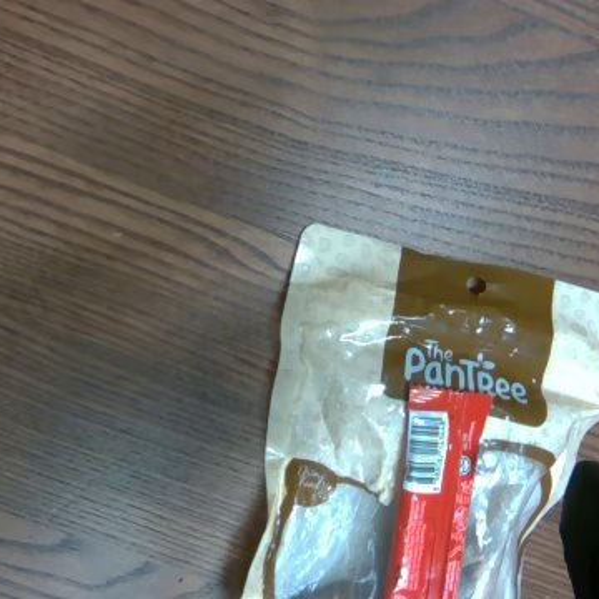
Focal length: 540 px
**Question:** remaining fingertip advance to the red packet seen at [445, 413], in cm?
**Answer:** about 10.1 centimetres

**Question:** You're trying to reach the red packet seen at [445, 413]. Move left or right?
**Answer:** right

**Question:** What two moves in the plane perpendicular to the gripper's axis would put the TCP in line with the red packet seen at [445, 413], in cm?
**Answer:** 7.1 centimetres right; 6.2 centimetres down

